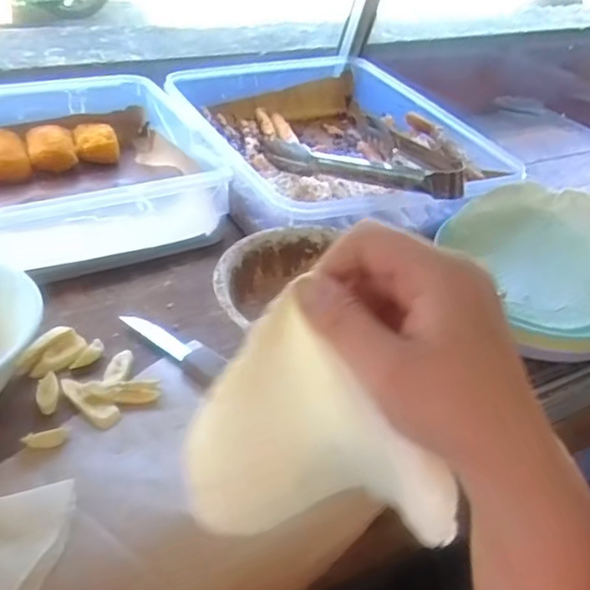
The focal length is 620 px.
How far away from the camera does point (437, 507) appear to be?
0.28m

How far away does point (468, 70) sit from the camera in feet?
3.35

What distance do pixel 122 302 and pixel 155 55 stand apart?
40.7cm

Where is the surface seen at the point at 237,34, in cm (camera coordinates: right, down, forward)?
(-8.0, -36.5, 87.5)

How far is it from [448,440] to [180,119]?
53.3 cm

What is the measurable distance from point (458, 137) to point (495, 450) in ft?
1.69

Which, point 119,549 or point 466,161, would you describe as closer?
point 119,549

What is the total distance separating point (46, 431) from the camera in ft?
1.31

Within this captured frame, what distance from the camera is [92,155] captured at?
27.10 inches

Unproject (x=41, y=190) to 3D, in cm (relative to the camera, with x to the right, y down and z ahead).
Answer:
(-27.1, -11.2, 66.5)

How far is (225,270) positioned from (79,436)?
6.07 inches

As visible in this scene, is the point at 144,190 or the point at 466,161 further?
the point at 466,161

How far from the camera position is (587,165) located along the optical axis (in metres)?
0.97

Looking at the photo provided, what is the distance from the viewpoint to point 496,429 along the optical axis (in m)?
0.23

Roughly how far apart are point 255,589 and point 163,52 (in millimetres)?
661

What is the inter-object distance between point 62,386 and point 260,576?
18.7cm

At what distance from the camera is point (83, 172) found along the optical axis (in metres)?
0.69

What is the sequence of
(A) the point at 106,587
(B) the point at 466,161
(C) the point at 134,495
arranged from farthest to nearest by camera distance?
(B) the point at 466,161, (C) the point at 134,495, (A) the point at 106,587

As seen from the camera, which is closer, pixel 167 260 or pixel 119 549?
pixel 119 549

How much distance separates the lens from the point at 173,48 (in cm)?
80.9

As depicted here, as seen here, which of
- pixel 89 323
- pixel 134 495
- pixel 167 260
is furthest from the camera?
pixel 167 260

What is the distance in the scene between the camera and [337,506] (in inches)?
14.79

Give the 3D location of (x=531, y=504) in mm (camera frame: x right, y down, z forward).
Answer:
(90, 79, 237)
